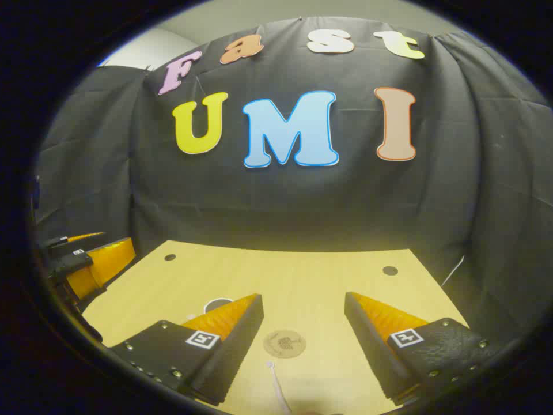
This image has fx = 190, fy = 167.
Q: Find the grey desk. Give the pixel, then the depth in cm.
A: not in the image
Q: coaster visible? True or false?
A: true
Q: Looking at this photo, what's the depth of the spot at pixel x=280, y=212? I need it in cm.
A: 71.1
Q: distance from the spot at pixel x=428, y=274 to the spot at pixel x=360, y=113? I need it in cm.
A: 67.6
